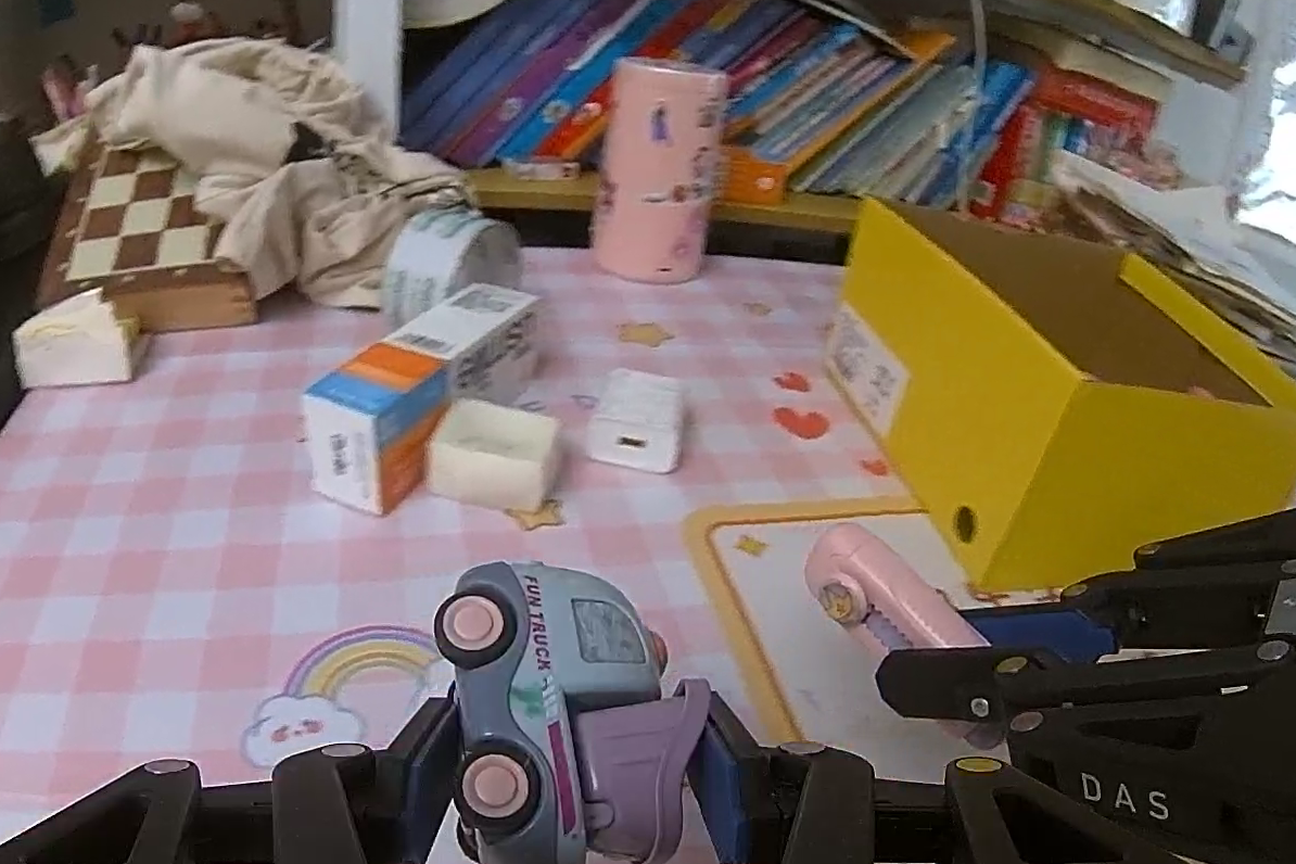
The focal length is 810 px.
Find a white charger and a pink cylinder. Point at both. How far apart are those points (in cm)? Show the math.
White charger: pixel (637, 419), depth ≈ 39.5 cm
Pink cylinder: pixel (658, 169), depth ≈ 54.6 cm
Difference in the image plane ≈ 20.5 cm
Depth difference = 54.6 − 39.5 = 15.1 cm
Straight-line distance = √(difference in the image plane² + depth difference²) = √(20.5² + 15.1²) = 25.5 cm
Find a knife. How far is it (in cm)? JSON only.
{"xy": [890, 605], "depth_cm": 20.6}
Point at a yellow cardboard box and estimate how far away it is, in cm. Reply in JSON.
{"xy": [1055, 388], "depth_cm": 29.5}
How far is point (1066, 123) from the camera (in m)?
0.72
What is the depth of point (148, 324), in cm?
46.7
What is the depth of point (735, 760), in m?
0.11
